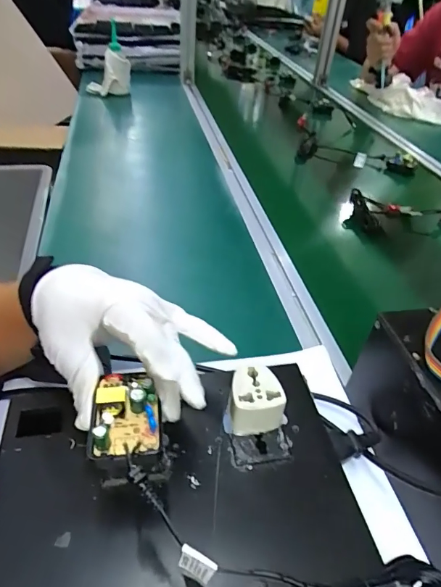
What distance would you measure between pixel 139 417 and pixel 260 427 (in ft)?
0.313

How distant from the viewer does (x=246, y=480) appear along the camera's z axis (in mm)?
274

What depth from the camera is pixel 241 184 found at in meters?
0.789

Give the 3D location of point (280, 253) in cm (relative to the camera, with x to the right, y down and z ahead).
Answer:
(8.7, -5.9, 60.0)

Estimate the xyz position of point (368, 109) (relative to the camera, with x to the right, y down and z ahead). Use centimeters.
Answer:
(43.1, -53.6, 119.5)

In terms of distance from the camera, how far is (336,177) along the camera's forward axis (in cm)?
102.3

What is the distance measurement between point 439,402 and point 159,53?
4.942 ft

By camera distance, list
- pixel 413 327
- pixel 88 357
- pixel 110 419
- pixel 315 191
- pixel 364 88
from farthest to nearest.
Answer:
pixel 364 88 → pixel 315 191 → pixel 413 327 → pixel 88 357 → pixel 110 419

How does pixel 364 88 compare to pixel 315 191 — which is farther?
pixel 364 88

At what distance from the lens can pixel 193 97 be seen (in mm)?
1288

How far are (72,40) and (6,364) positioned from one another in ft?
4.693

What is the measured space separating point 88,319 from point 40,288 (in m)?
0.055

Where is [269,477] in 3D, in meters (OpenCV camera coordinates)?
(0.033, 0.124, 0.276)

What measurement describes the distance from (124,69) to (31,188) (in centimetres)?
59.3

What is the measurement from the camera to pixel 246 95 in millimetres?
1635

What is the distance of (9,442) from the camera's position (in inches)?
11.17

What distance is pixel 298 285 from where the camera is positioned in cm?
54.2

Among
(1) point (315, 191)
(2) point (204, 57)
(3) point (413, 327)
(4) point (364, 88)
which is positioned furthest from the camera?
(2) point (204, 57)

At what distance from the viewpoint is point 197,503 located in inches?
10.19

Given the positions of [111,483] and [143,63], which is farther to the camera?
[143,63]

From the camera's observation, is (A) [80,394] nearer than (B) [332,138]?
Yes

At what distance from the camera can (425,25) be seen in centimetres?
118.1
